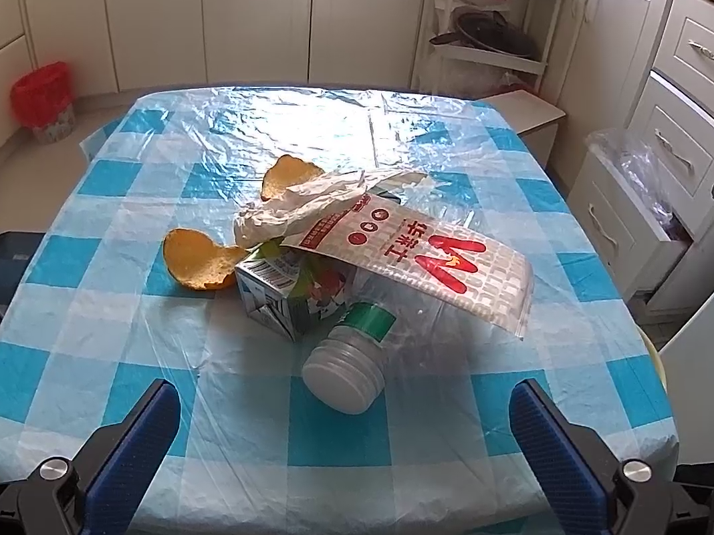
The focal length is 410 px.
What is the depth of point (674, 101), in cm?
59.0
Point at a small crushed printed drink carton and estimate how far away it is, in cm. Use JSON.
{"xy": [291, 290], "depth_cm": 22.8}
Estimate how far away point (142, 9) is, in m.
1.093
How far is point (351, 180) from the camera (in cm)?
23.7
